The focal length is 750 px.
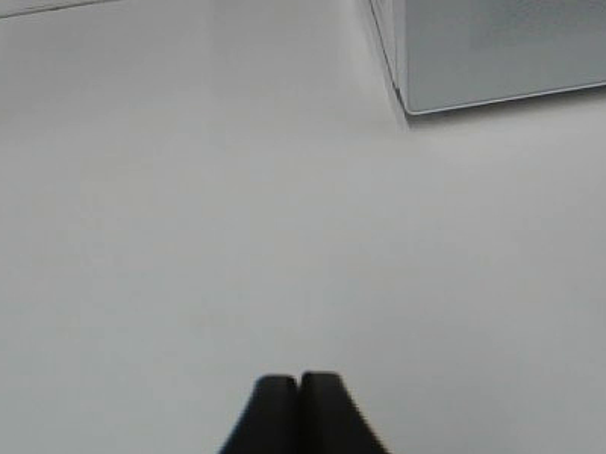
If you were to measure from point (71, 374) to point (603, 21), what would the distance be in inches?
15.23

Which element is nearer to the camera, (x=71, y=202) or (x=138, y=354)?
(x=138, y=354)

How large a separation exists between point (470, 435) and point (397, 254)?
12.2 centimetres

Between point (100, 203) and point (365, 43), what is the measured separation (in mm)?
246

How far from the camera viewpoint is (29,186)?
0.539 meters

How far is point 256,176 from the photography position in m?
0.517

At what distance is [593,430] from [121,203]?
326 mm

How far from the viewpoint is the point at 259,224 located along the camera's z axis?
1.592 ft

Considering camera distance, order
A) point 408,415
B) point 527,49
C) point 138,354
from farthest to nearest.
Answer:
point 527,49, point 138,354, point 408,415

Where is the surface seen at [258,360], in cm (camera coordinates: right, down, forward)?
(-2.5, 7.5, 41.7)

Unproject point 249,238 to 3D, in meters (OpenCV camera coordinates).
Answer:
(-0.035, 0.007, 0.480)

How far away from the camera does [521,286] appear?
16.83 inches

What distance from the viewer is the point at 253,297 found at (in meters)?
0.447

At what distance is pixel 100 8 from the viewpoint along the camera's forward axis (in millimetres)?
689

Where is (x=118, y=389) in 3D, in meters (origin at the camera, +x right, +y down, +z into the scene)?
(-0.103, 0.091, 0.416)

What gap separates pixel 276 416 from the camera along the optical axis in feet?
0.327

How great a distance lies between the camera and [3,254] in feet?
1.632

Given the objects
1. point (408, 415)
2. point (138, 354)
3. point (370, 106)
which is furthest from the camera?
point (370, 106)

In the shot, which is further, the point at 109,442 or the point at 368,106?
the point at 368,106

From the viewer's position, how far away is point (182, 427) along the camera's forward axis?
1.297ft

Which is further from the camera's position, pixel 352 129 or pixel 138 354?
pixel 352 129

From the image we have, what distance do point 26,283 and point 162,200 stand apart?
0.339ft

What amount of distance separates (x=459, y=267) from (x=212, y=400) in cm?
16.3
